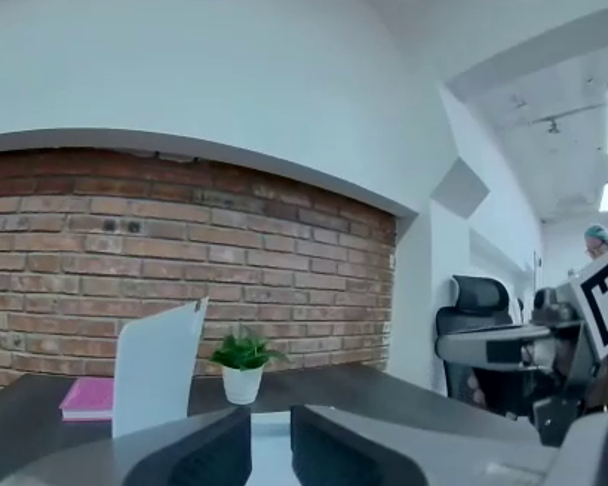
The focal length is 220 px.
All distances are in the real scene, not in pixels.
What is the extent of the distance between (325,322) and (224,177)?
2.028 ft

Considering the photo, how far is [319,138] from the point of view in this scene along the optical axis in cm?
74.0

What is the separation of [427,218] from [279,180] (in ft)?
2.08

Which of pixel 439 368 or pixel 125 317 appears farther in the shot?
pixel 439 368

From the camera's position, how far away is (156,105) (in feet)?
1.61

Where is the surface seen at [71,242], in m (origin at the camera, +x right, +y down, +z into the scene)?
(-0.626, -0.039, 0.425)

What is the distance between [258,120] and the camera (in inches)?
25.05

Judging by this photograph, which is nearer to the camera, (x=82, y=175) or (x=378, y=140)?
(x=82, y=175)

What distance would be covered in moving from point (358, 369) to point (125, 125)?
41.76 inches

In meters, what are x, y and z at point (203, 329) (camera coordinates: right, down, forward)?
(-0.291, 0.249, 0.572)

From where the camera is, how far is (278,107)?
2.229 ft

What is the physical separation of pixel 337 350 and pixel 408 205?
2.172 ft

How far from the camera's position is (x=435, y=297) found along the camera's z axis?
86.6 cm

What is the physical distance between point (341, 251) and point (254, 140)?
0.51 meters

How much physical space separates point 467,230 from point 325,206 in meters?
0.82

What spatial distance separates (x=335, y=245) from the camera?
877mm

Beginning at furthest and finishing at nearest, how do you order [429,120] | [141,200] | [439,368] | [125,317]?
[429,120]
[439,368]
[141,200]
[125,317]

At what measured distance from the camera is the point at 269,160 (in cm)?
66.0

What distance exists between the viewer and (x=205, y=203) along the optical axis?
2.126 ft

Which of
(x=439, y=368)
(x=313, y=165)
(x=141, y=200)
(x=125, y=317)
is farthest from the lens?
(x=439, y=368)

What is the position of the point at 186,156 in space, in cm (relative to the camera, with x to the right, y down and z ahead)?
(-35.3, -28.7, 63.7)

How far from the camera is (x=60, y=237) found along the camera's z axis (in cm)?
40.8
